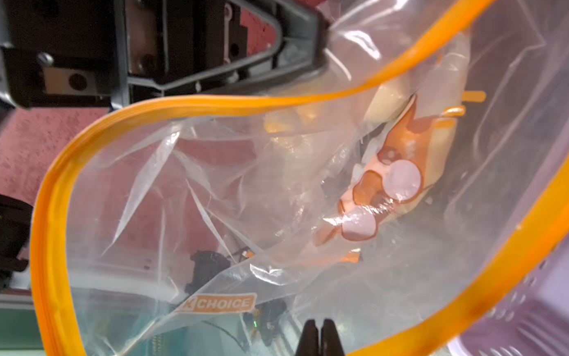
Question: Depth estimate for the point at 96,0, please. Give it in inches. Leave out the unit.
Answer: 4.6

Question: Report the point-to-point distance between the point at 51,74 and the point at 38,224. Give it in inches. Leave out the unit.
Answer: 2.2

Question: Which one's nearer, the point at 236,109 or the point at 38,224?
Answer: point at 236,109

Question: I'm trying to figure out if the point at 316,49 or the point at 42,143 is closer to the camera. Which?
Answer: point at 316,49

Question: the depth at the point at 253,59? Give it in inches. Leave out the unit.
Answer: 4.0

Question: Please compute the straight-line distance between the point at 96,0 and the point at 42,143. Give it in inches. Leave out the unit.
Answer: 26.8

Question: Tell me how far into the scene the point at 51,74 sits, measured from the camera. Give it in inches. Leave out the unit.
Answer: 4.6

